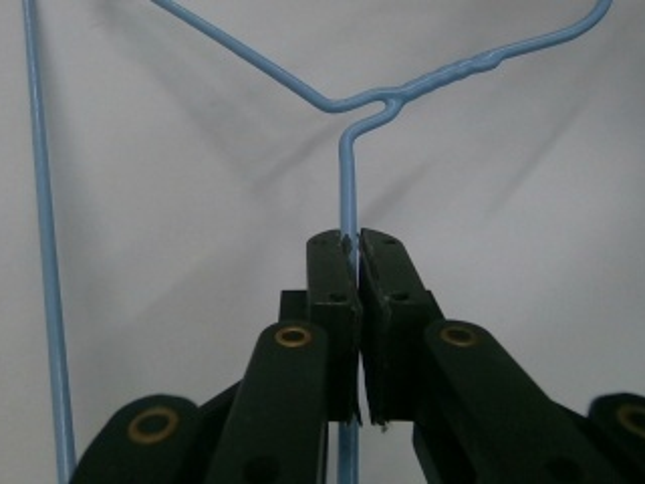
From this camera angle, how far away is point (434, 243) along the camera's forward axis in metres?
0.17

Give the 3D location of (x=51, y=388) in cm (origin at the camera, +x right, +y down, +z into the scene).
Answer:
(-8.3, 4.5, 13.0)

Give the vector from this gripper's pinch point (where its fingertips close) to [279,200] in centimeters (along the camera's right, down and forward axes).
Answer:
(-2.2, -2.3, 5.2)

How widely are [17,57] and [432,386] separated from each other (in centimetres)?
21.6

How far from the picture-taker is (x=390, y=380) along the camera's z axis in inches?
2.94

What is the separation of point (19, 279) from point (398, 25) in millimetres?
197

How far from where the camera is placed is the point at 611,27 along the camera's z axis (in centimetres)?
22.9

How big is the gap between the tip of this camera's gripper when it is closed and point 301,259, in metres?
0.04

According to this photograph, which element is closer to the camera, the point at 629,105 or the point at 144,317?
the point at 144,317

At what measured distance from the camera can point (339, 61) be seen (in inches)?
7.91

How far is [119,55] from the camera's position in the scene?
0.19 metres

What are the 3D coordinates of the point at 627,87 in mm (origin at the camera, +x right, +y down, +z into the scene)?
(144, -73, 211)

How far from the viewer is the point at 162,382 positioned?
0.13 meters

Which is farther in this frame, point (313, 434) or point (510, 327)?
point (510, 327)

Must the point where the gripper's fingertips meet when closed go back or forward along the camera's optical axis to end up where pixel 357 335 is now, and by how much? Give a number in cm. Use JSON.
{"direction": "back", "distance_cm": 3.6}

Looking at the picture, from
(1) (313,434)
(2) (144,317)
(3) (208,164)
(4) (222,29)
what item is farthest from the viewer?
(4) (222,29)

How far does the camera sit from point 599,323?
6.21 inches

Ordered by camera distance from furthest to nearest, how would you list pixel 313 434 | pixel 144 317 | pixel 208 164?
1. pixel 208 164
2. pixel 144 317
3. pixel 313 434

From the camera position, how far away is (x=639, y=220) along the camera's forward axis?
0.18m

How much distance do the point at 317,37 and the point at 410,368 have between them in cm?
17.8

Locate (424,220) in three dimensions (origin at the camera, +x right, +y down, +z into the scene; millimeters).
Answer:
(39, -8, 169)

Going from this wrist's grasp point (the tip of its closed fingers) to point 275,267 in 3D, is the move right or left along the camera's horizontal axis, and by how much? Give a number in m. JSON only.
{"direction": "left", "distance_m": 0.022}

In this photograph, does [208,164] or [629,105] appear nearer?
[208,164]

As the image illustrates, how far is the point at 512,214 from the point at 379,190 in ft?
0.17

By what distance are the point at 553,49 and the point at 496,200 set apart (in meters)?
0.10

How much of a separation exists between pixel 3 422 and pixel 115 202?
0.256ft

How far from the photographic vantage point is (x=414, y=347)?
0.07 meters
